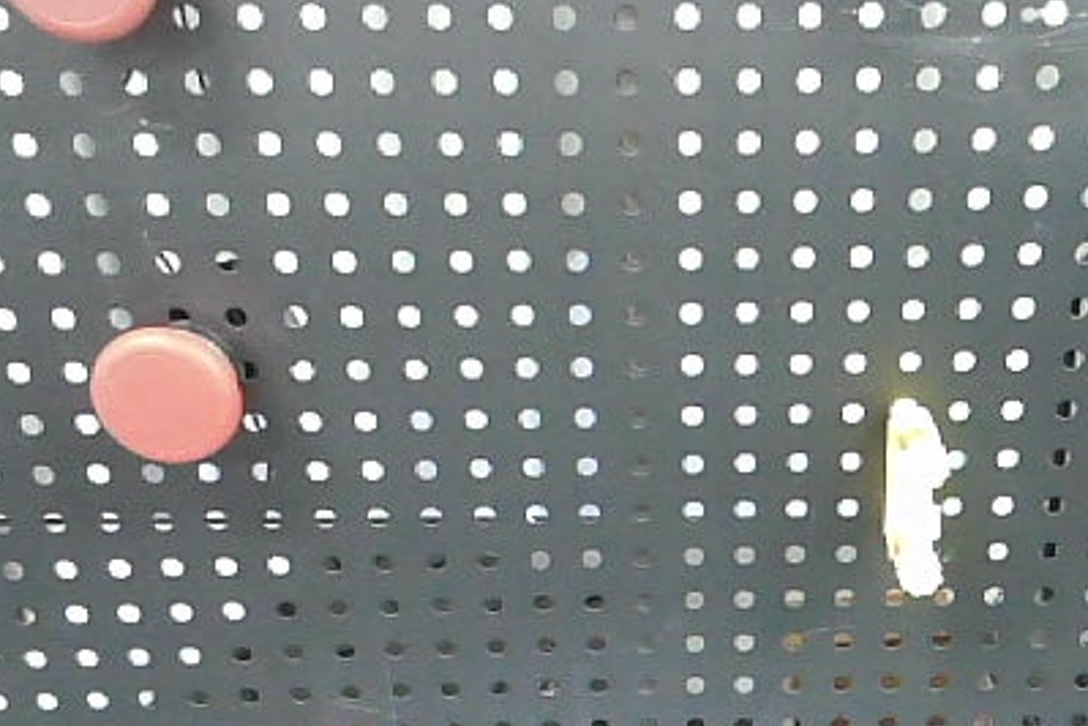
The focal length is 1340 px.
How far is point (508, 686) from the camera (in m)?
0.433
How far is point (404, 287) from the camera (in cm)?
37.2
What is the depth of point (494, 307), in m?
0.376
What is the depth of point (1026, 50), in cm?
35.2
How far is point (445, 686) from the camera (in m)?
0.432
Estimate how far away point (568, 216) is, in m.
0.366
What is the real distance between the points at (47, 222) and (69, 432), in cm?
6.2
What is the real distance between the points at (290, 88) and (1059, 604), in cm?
27.0
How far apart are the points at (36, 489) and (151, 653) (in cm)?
6.2
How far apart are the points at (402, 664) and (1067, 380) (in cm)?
22.4
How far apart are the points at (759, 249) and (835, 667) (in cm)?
13.8
